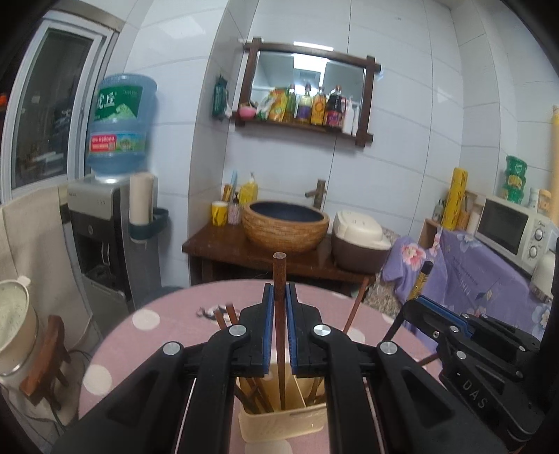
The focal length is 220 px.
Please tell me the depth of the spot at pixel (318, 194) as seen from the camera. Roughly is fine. Roughly 1.07 m.
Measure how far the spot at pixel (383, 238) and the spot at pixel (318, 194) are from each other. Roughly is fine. I'd say 0.43 m.
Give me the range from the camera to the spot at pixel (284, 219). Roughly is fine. I'd estimate 1.06 m.
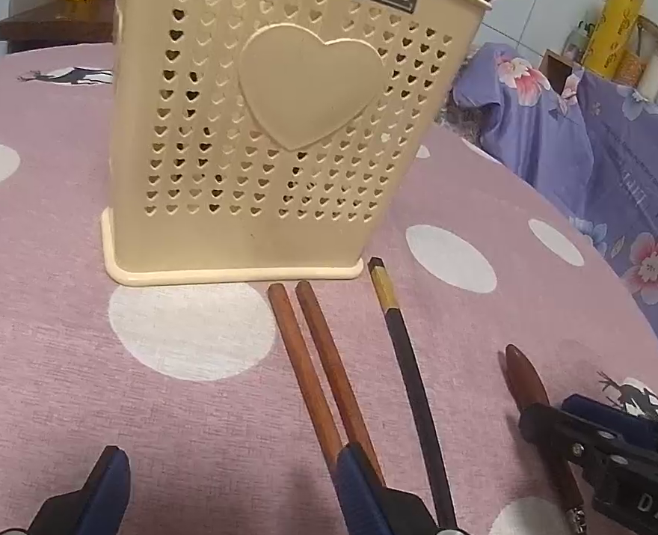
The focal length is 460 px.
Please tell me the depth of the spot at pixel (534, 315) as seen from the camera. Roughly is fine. Roughly 0.29 m.
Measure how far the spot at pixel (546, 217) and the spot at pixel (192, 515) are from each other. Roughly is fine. I'd say 0.47 m.
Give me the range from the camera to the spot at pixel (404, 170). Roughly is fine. I'd estimate 0.21 m.
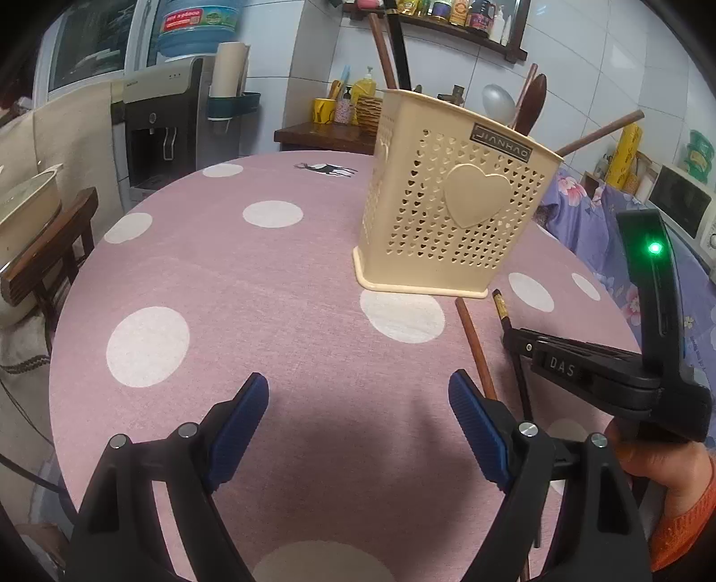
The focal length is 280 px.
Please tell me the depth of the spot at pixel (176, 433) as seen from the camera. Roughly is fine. Roughly 0.06 m.
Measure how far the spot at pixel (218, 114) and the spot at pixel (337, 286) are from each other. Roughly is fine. I'd say 0.67 m.
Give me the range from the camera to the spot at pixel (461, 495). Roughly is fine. I'd estimate 0.12 m.
